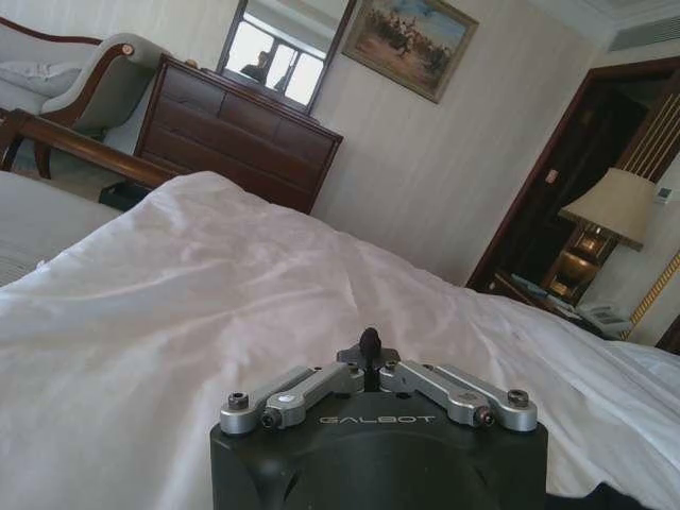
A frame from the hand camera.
So is pixel [615, 381] further from the camera than 2 metres, would you say? Write 1 for yes and 0 for no.
0
For the log: distance between pixel [374, 228] and pixel [615, 381]? Give it in meters. Number only.
2.53
Taking depth into account, what's the distance between pixel [512, 120] and pixel [52, 140]? Give it in meters. Number only.
3.07
how far away is pixel [516, 129] from the camera in this shot
Give it in meters. Number only.
3.26
Quick check: how far is pixel [516, 129] from pixel [458, 180]? Give it in meters. Number only.
0.59
Pixel [619, 88] is less than 4 metres from camera, true? Write 1 for yes and 0 for no.
1
Camera-to-pixel [52, 140] range? Give it in meters. Number only.
1.15
How far is pixel [374, 228] from where the picture was taken? Give it in meters. Number only.
3.41
